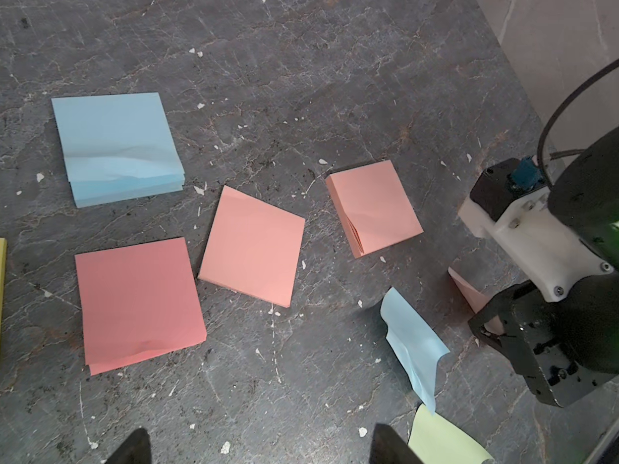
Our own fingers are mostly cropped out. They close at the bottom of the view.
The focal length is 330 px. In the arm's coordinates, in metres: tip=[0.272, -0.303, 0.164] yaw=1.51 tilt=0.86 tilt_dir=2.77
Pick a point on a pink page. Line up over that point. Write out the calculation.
Pink page: pixel (141, 314)
Spot straight below the gripper: (189, 413)
Error right in the image ~ -0.037 m
Error up in the image ~ 0.059 m
Image right, in the arm's axes = (cos(yaw), sin(yaw)) = (cos(1.51), sin(1.51)) = (0.061, 0.998)
Image up, in the arm's axes = (-sin(yaw), cos(yaw)) = (-0.998, 0.061)
Move = error right * image right + error up * image up = -0.037 * (0.061, 0.998) + 0.059 * (-0.998, 0.061) = (-0.061, -0.033) m
New position = tip + move = (0.272, -0.303) + (-0.061, -0.033) = (0.211, -0.336) m
Length of the move = sqrt((-0.061)**2 + (-0.033)**2) = 0.069 m
Lined up already (within 0.02 m)? 0.069 >= 0.02, so no
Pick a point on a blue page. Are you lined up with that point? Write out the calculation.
Blue page: pixel (112, 130)
Spot straight below the gripper: (189, 413)
Error right in the image ~ -0.071 m
Error up in the image ~ 0.181 m
Image right, in the arm's axes = (cos(yaw), sin(yaw)) = (cos(1.51), sin(1.51)) = (0.061, 0.998)
Image up, in the arm's axes = (-sin(yaw), cos(yaw)) = (-0.998, 0.061)
Move = error right * image right + error up * image up = -0.071 * (0.061, 0.998) + 0.181 * (-0.998, 0.061) = (-0.185, -0.060) m
New position = tip + move = (0.272, -0.303) + (-0.185, -0.060) = (0.087, -0.363) m
Length of the move = sqrt((-0.185)**2 + (-0.060)**2) = 0.194 m
Lined up (within 0.02 m)? 0.194 >= 0.02, so no
